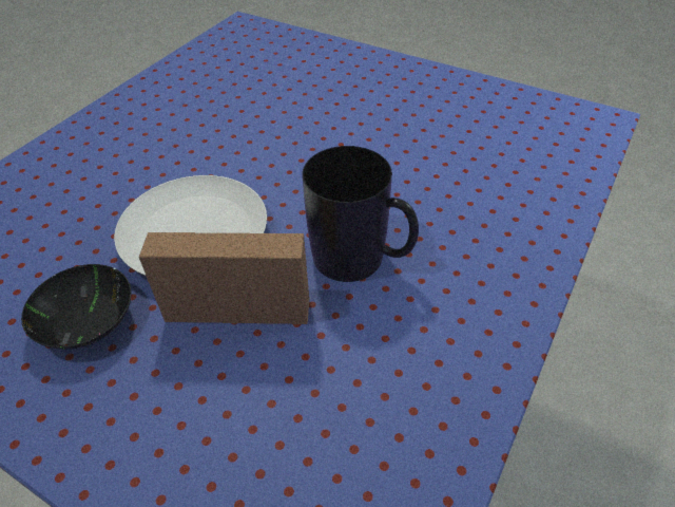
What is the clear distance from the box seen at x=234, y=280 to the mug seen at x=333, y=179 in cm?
3.2
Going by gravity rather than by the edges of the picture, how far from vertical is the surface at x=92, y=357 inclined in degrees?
90
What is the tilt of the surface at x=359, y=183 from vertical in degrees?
1
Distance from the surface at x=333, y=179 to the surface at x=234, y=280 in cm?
16.6
